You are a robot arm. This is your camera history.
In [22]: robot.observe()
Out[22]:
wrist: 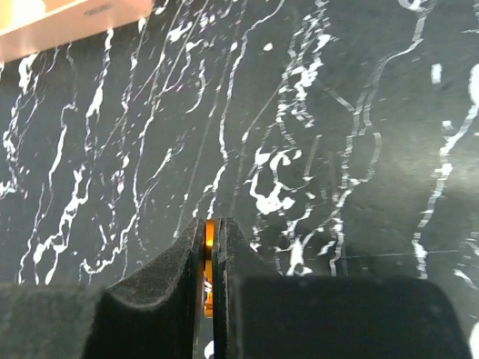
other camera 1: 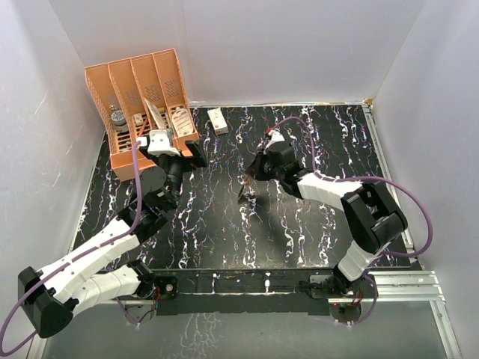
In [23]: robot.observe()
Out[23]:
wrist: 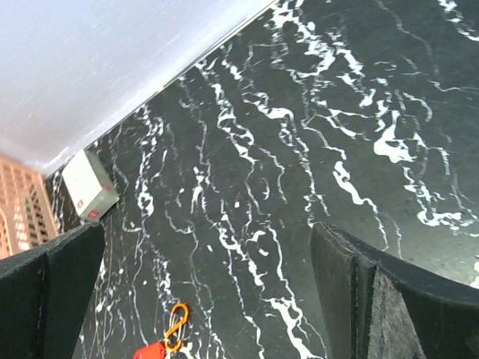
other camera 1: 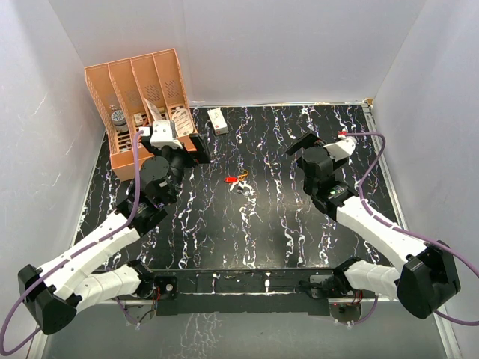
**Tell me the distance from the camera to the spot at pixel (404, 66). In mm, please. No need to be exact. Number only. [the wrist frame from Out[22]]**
196

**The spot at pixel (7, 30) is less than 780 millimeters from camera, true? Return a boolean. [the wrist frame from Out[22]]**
True

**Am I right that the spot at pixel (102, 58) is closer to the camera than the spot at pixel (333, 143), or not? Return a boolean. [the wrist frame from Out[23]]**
False

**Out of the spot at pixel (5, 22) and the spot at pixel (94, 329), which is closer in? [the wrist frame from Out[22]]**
spot at pixel (94, 329)

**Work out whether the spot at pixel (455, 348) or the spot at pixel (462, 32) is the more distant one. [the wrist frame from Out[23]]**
spot at pixel (462, 32)

